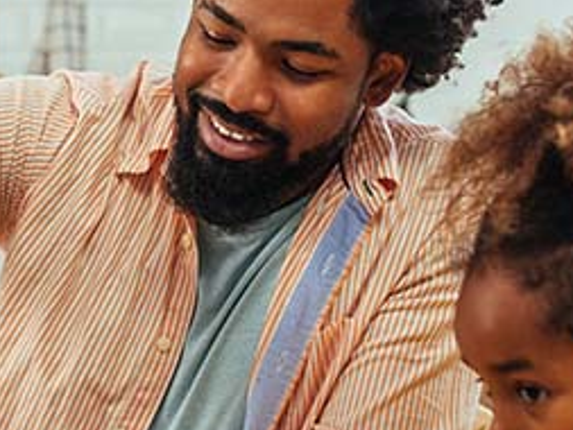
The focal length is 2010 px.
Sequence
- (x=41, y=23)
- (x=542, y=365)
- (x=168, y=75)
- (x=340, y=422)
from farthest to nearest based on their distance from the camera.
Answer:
(x=41, y=23) > (x=168, y=75) > (x=340, y=422) > (x=542, y=365)

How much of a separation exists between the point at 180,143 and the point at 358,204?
18cm

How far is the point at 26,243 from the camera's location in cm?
198

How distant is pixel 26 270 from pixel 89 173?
4.5 inches

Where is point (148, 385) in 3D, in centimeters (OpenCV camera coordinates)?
(-13, 16, 191)

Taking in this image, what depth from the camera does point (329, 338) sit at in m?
1.84

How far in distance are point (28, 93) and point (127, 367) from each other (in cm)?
31

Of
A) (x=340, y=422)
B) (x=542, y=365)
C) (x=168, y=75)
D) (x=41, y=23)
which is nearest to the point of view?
(x=542, y=365)

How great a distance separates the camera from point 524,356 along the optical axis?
1.40m

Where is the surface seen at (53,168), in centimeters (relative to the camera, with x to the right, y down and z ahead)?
(-23, -5, 198)

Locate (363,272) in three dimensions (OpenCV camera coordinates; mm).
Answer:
(72, 54, 1868)

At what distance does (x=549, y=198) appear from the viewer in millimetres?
1437

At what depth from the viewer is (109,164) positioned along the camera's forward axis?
1989 millimetres

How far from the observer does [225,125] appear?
1.88 meters

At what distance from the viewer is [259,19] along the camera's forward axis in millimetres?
1855

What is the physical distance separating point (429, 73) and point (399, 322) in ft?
1.08

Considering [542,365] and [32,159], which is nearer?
[542,365]

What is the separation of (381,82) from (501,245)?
60cm

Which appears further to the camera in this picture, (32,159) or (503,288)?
(32,159)

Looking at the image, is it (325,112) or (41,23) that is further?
(41,23)

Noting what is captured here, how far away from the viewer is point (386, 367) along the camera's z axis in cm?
179

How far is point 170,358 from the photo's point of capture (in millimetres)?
1911

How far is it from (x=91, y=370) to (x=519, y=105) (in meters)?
0.62
